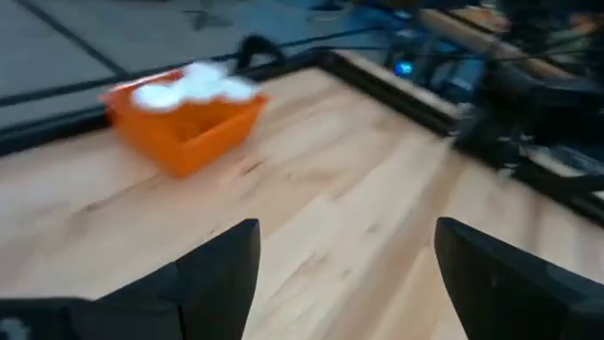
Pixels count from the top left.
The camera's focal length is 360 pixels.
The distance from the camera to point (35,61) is 190.3 cm.
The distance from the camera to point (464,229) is 9.3 cm.
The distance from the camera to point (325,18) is 390.0 cm.
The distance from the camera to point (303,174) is 45.2 cm.
